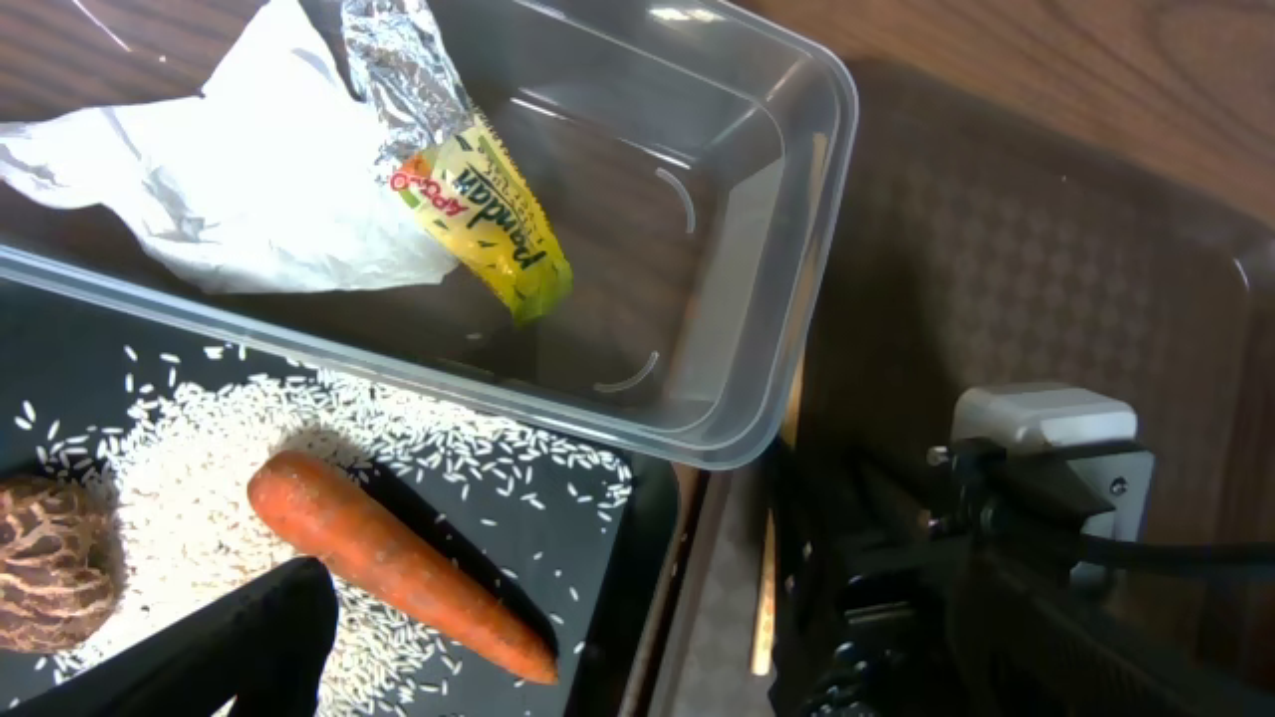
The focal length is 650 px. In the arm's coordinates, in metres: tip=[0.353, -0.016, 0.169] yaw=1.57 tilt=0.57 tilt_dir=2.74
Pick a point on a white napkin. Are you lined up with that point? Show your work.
White napkin: pixel (228, 170)
Where the gripper would land: (535, 467)
Error right in the image ~ -0.115 m
Error up in the image ~ 0.109 m
Image right, in the arm's axes = (cos(yaw), sin(yaw)) = (cos(1.57), sin(1.57)) = (0.001, 1.000)
Image up, in the arm's axes = (-sin(yaw), cos(yaw)) = (-1.000, 0.001)
Move = error right * image right + error up * image up = -0.115 * (0.001, 1.000) + 0.109 * (-1.000, 0.001) = (-0.109, -0.115) m
Target = tip + move = (0.353, -0.016) + (-0.109, -0.115) = (0.244, -0.131) m
Length of the move = sqrt((-0.109)**2 + (-0.115)**2) = 0.158 m
Lined up (within 0.02 m)? 0.158 >= 0.02, so no
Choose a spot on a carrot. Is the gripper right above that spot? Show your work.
Carrot: pixel (333, 524)
Where the gripper would land: (535, 467)
Error right in the image ~ -0.071 m
Error up in the image ~ -0.017 m
Image right, in the arm's axes = (cos(yaw), sin(yaw)) = (cos(1.57), sin(1.57)) = (0.001, 1.000)
Image up, in the arm's axes = (-sin(yaw), cos(yaw)) = (-1.000, 0.001)
Move = error right * image right + error up * image up = -0.071 * (0.001, 1.000) + (-0.017) * (-1.000, 0.001) = (0.017, -0.071) m
Target = tip + move = (0.353, -0.016) + (0.017, -0.071) = (0.370, -0.087) m
Length of the move = sqrt(0.017**2 + (-0.071)**2) = 0.073 m
Lined up (within 0.02 m)? 0.073 >= 0.02, so no
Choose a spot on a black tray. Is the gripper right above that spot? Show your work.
Black tray: pixel (64, 359)
Where the gripper would land: (535, 467)
Error right in the image ~ -0.169 m
Error up in the image ~ 0.039 m
Image right, in the arm's axes = (cos(yaw), sin(yaw)) = (cos(1.57), sin(1.57)) = (0.001, 1.000)
Image up, in the arm's axes = (-sin(yaw), cos(yaw)) = (-1.000, 0.001)
Move = error right * image right + error up * image up = -0.169 * (0.001, 1.000) + 0.039 * (-1.000, 0.001) = (-0.039, -0.169) m
Target = tip + move = (0.353, -0.016) + (-0.039, -0.169) = (0.314, -0.185) m
Length of the move = sqrt((-0.039)**2 + (-0.169)**2) = 0.173 m
Lined up (within 0.02 m)? 0.173 >= 0.02, so no
